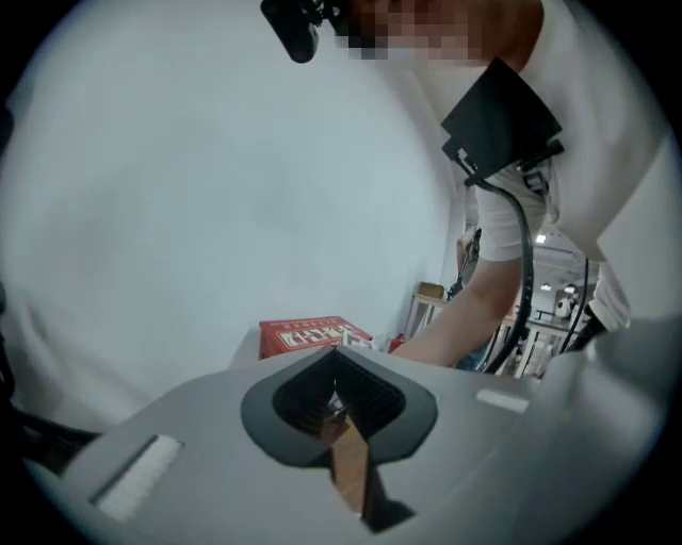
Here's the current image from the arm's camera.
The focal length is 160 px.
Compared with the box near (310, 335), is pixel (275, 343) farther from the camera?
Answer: no
